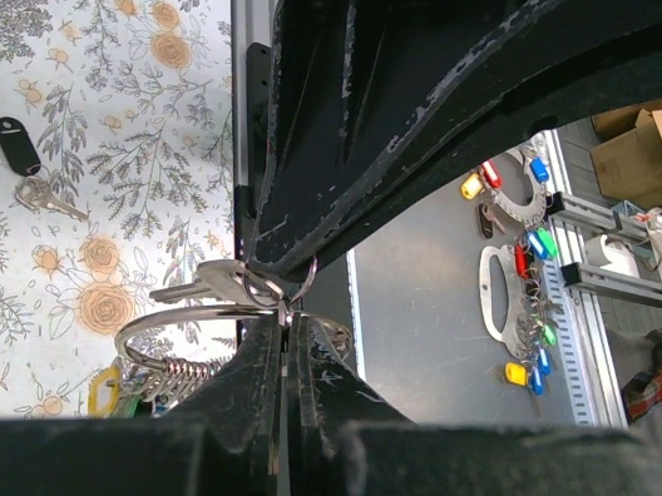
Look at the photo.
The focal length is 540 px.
Based on this photo, what's the distance between point (x=329, y=63) and point (x=354, y=157) in centimeters? Tell me briefly.
=> Looks like 3.0 cm.
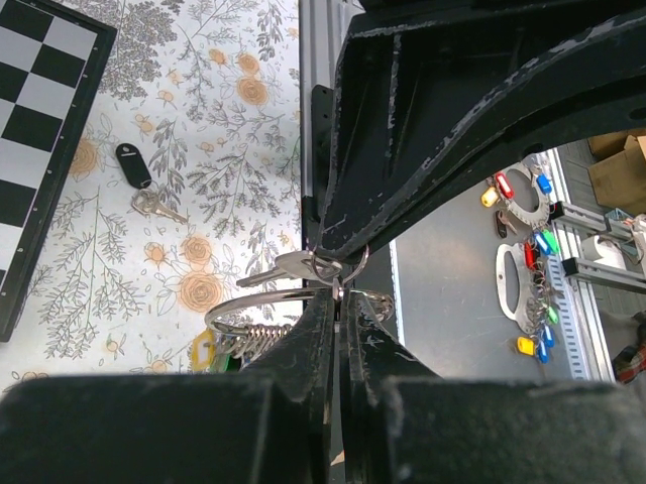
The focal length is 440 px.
Based on this photo, what's the distance between point (x=43, y=368) and point (x=23, y=264) in centimeters? Tell me briefly.
=> Looks like 8.1 cm.
